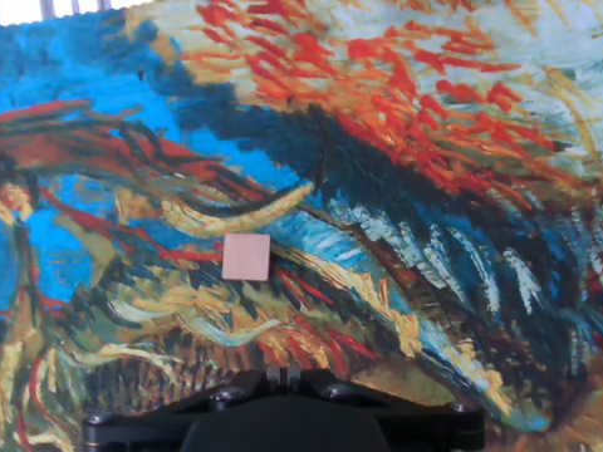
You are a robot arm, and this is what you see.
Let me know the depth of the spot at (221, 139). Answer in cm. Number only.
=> 39.0
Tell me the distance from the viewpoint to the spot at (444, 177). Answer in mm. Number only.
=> 395
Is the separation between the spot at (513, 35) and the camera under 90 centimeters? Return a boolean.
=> True
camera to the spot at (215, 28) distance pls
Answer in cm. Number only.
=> 39.0
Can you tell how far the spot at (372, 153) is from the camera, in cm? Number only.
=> 39.4
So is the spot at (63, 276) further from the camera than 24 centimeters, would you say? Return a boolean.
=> True
